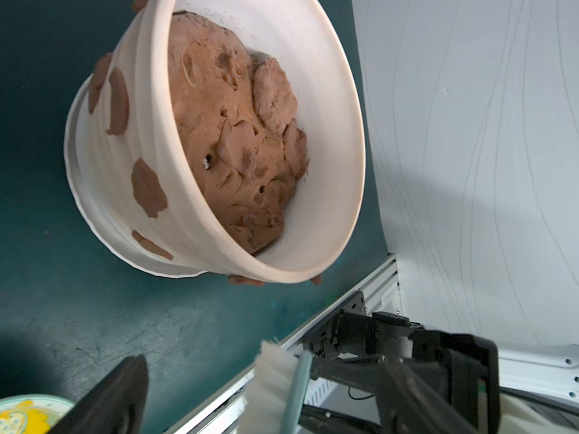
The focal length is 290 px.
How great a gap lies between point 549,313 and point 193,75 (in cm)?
74.9

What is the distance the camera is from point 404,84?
659 mm

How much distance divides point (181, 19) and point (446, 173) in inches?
24.39

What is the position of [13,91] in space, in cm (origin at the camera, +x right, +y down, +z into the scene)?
(-21.0, -8.9, 19.7)

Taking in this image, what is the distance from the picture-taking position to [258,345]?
390 mm

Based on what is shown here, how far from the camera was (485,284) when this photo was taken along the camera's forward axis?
65.5 centimetres

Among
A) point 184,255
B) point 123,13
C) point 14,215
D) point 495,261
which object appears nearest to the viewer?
point 184,255

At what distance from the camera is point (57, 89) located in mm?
219

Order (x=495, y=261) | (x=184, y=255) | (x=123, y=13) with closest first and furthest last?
(x=184, y=255), (x=123, y=13), (x=495, y=261)

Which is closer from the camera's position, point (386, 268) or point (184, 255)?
point (184, 255)

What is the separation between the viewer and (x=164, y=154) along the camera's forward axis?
0.123 m

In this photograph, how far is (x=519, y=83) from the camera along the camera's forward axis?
0.557 m

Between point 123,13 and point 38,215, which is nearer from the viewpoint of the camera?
point 38,215

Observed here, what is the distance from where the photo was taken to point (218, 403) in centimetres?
33.4

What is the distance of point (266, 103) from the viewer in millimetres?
233

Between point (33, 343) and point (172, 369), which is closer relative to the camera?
point (33, 343)

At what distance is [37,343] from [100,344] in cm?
4.7

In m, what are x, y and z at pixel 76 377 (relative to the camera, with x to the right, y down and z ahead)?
(-0.181, 0.127, 0.227)

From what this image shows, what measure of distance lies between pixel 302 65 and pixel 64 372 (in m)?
0.317

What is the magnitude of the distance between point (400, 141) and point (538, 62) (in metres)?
0.248

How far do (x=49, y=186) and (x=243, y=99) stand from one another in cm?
17.0

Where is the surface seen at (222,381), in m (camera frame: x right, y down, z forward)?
(-0.083, 0.188, 0.345)

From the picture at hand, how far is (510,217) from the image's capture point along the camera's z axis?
1.991 feet
